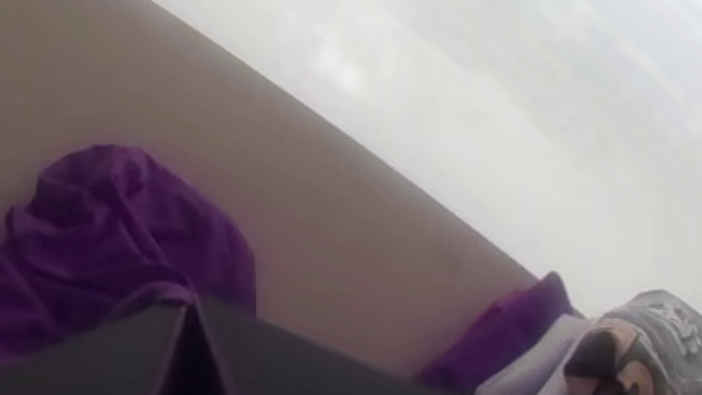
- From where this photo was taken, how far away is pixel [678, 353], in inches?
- 14.1 in
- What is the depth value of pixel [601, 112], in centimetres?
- 66.2 cm
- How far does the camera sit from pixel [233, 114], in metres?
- 0.513 m
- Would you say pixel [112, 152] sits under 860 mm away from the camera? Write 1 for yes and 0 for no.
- 1
